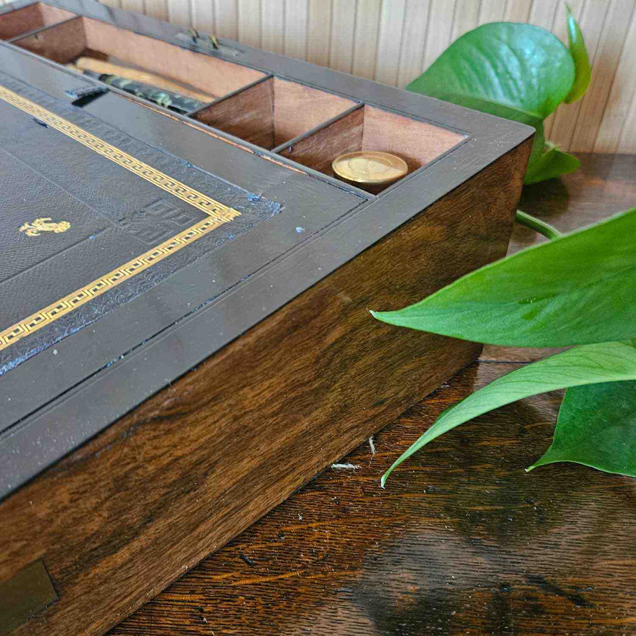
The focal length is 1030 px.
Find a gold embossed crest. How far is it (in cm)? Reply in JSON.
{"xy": [44, 226], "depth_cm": 42.6}
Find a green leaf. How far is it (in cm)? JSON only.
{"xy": [502, 69], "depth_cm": 52.9}
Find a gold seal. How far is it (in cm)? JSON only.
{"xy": [369, 169], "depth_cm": 47.1}
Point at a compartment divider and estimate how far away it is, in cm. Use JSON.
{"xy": [317, 128], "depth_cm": 47.0}
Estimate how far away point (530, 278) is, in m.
0.316
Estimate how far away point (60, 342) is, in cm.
37.1
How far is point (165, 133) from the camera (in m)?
0.476
